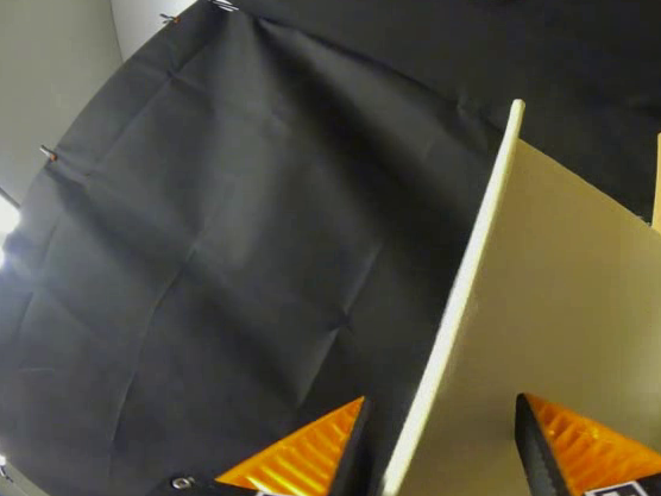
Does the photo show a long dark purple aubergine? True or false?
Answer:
False
Is the surface at (199, 135) in front of the surface at (529, 61), as seen from the camera? True or false?
Answer:
False
